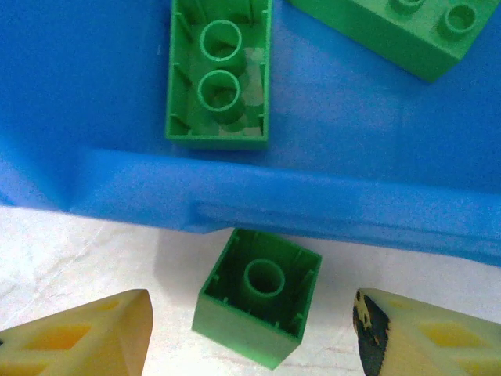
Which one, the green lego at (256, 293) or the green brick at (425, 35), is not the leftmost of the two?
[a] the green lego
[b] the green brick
b
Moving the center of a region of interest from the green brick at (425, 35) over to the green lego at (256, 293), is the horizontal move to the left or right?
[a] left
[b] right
a
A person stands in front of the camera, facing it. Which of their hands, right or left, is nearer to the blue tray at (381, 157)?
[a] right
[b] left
b
